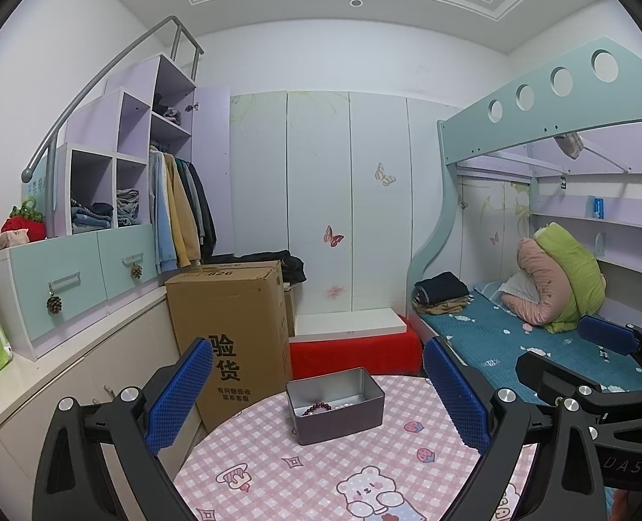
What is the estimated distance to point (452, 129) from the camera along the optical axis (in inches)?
55.17

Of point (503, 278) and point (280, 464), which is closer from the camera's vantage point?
point (280, 464)

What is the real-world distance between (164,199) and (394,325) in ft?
4.55

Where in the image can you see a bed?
[534, 347]

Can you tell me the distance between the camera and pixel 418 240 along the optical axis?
67.21 inches

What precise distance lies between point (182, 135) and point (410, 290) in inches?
71.34

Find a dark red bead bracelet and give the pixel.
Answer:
(316, 407)

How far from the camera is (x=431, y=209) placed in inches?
65.81

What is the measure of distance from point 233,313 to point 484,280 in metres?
1.79

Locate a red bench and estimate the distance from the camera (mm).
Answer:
(354, 352), 1418 mm

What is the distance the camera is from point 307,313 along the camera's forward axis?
176.1cm

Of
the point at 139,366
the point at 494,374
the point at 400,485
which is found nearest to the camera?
the point at 400,485

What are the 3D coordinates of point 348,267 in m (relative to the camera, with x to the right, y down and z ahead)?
(0.182, 0.043, 1.723)

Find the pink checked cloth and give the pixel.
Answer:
[302,485]

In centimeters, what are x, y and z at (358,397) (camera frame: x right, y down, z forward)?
(7.2, 26.2, 45.6)

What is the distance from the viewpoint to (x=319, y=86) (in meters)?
1.50

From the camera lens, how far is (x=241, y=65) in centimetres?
143.5

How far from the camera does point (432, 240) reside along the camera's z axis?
5.526 ft

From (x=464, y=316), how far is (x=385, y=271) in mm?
603

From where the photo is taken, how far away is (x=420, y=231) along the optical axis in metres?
1.70

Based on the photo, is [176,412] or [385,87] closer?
[176,412]

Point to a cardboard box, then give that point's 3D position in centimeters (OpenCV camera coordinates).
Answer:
(233, 334), at (-34.3, 29.2, 97.6)
